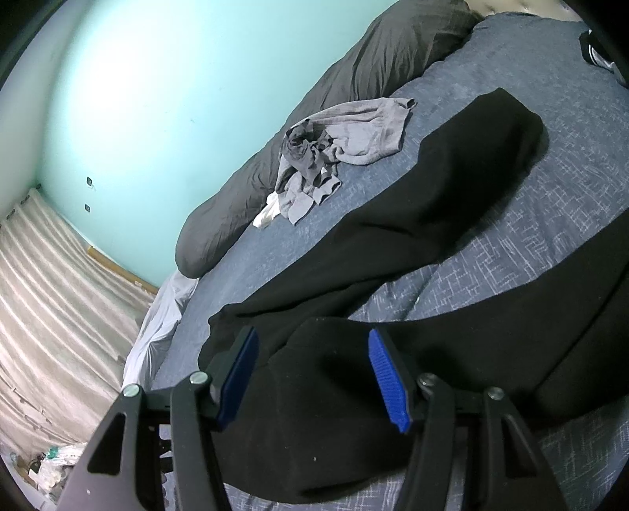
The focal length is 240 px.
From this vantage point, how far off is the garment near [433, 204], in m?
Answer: 0.181 metres
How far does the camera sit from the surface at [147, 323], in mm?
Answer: 1274 millimetres
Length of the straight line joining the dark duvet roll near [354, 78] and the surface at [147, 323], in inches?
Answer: 66.5 inches
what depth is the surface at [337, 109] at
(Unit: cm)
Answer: 64.5 centimetres
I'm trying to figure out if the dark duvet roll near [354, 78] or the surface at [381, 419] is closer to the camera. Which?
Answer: The surface at [381, 419]
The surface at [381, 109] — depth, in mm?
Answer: 528 millimetres
